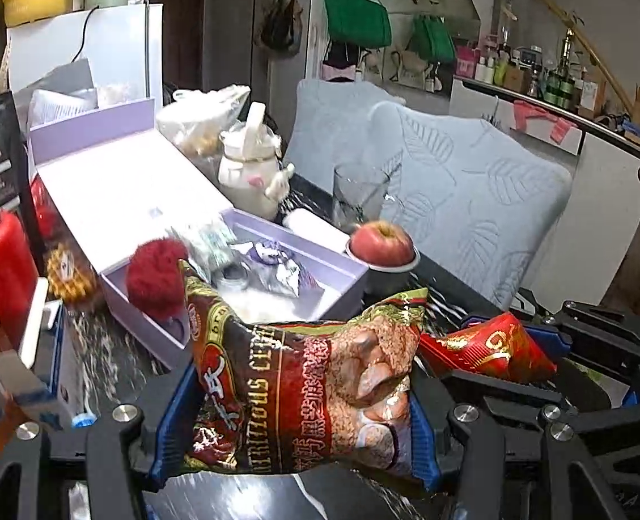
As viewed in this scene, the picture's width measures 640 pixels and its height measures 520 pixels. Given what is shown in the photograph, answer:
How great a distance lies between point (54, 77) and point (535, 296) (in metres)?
2.00

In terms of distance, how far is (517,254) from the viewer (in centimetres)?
53.2

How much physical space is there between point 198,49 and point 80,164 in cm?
369.1

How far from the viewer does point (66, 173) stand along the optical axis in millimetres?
377

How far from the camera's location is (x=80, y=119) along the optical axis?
39.0 cm

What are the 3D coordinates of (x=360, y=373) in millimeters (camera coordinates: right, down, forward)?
(11, 29, 86)

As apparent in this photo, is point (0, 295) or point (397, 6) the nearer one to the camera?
point (0, 295)

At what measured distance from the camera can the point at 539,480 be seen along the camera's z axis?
5.9cm

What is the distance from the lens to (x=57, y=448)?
0.06 metres

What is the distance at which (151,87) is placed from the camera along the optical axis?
0.92 meters

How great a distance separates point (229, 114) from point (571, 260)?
5.200 feet

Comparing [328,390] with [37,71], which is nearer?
[328,390]

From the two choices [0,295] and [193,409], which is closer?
[193,409]

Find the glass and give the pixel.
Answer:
(359, 197)

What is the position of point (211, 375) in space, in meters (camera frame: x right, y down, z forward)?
(-0.028, 0.030, 0.083)

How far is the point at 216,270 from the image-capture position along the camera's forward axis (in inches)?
16.52

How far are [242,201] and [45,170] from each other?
0.30 metres

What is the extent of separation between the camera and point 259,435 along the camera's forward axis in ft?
0.26

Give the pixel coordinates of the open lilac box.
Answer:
[339,290]
